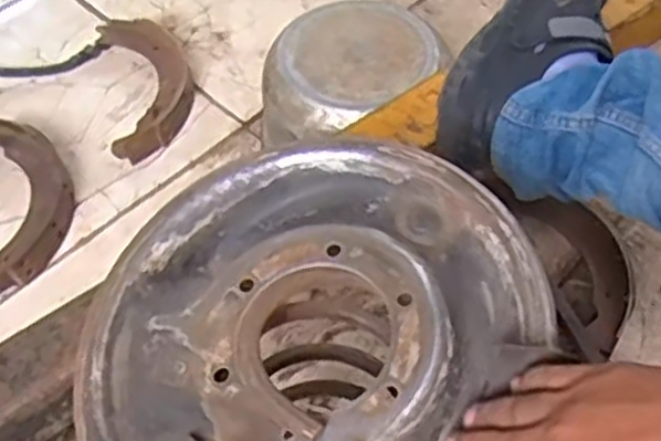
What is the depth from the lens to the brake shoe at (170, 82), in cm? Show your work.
Edges: (123, 19), (138, 163)
Actual size parallel to the image plane: about 17.4 cm
Size in pixels = sqrt((138 - 123)^2 + (163 - 19)^2) = 145 px
Focal length: about 820 px
Depth = focal length * actual size / size in pixels = 820 * 17.4 / 145 = 98.4 cm
